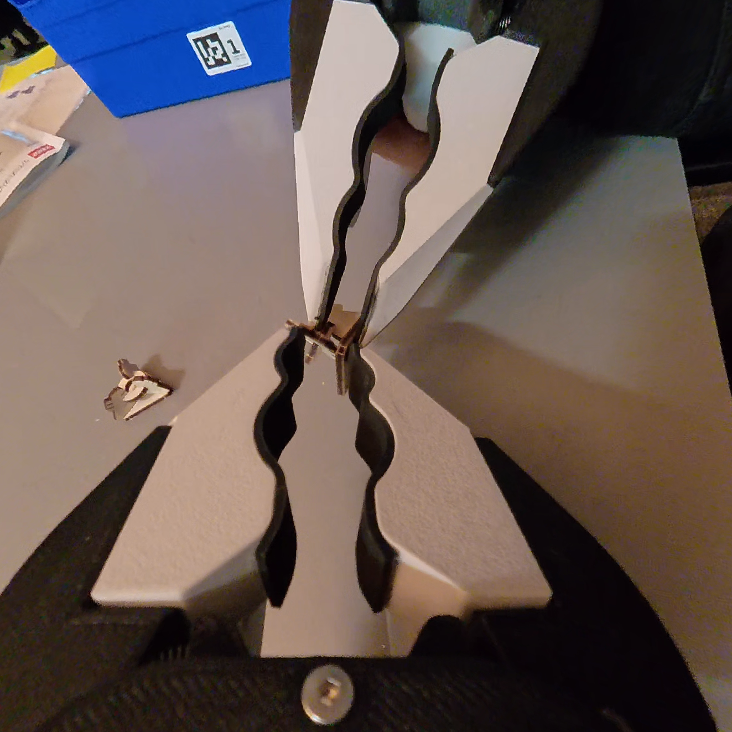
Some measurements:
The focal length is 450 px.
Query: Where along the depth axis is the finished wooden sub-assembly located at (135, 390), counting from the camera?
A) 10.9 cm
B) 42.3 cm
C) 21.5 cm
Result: C
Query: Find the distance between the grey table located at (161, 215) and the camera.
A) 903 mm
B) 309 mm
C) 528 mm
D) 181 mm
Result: B
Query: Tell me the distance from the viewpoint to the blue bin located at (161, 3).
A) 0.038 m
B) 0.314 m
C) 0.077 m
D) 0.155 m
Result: B
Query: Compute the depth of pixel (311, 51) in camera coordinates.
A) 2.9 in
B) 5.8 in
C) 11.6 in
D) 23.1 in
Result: B
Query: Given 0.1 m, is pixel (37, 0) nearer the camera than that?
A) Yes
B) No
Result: B
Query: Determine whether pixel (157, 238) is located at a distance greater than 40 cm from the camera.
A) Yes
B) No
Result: B
